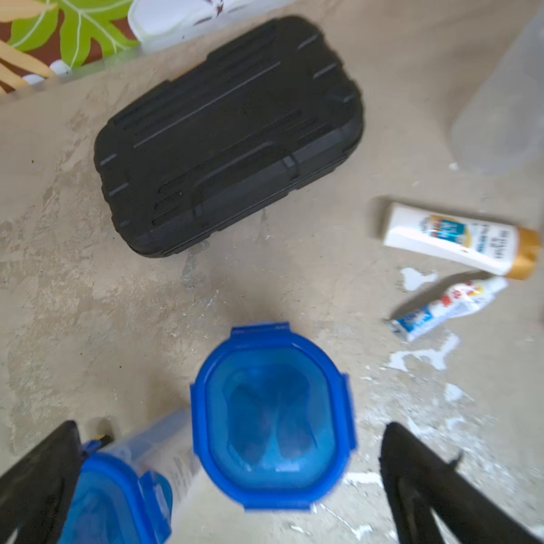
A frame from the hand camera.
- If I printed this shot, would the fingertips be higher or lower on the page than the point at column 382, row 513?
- higher
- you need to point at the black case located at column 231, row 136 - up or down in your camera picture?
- up
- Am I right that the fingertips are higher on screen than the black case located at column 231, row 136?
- no
